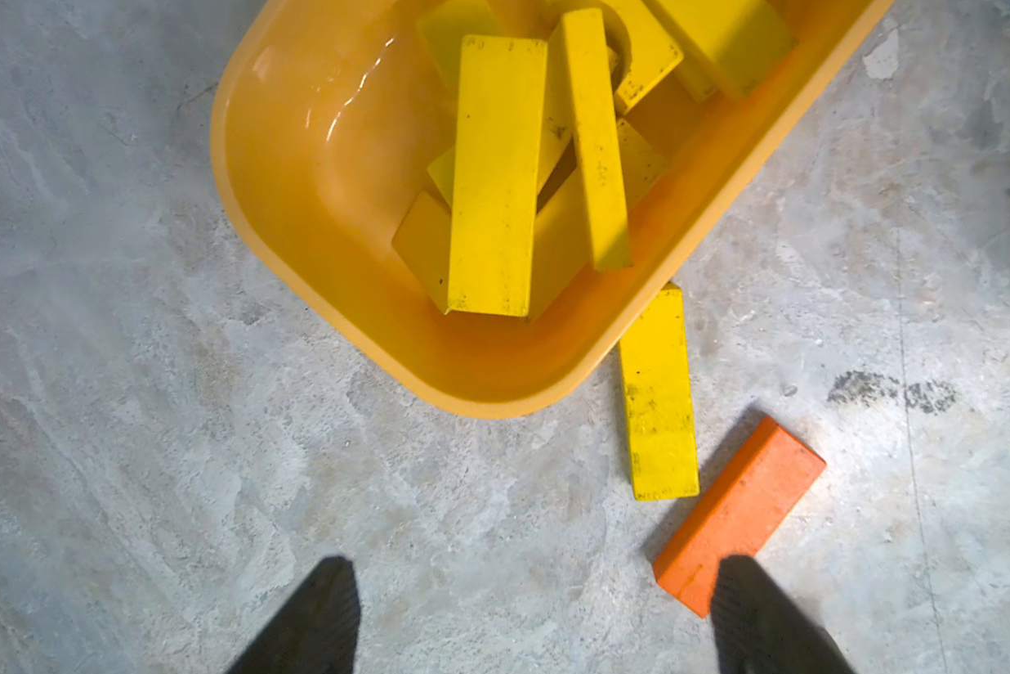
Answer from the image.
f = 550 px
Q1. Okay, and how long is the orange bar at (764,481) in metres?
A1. 0.087 meters

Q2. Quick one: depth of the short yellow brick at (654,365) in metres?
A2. 0.245 meters

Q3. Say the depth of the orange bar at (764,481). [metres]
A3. 0.246 meters

